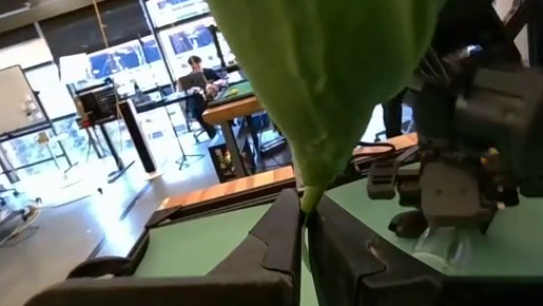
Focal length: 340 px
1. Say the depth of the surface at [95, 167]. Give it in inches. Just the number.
158.8
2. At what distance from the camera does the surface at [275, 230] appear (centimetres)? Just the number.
7.6
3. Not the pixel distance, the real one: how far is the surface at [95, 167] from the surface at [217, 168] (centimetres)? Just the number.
227.0
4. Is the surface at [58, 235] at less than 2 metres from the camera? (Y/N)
N
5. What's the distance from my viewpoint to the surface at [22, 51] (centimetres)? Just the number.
392.7
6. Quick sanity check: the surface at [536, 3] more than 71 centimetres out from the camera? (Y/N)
N
